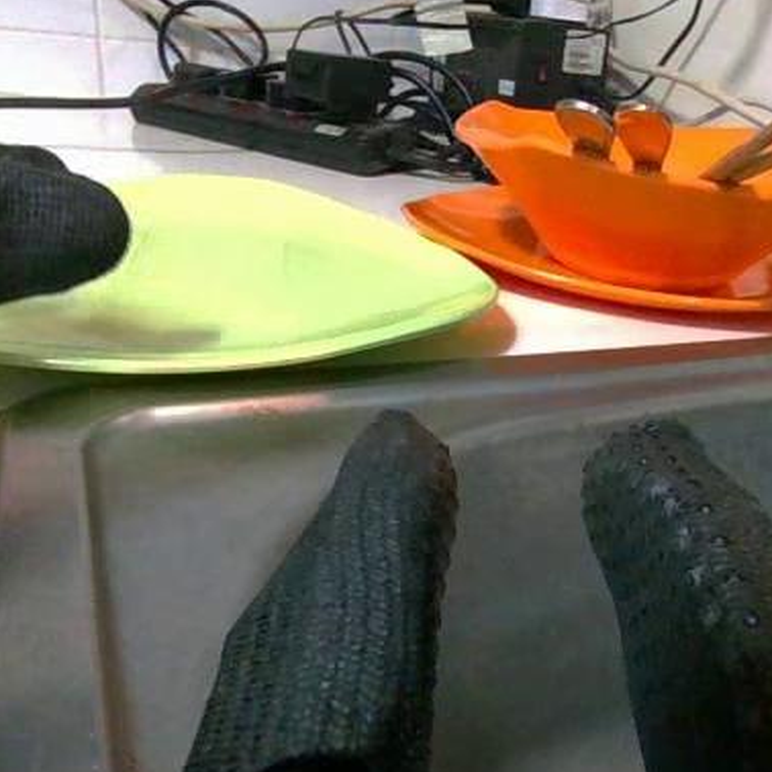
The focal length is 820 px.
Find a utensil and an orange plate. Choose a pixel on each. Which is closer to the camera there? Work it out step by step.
Utensil: pixel (642, 125), depth ~ 30.3 cm
Orange plate: pixel (478, 223), depth ~ 41.5 cm
Comparison: 30.3 < 41.5
Answer: utensil
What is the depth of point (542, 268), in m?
0.338
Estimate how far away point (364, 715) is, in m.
0.058
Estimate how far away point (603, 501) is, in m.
0.096
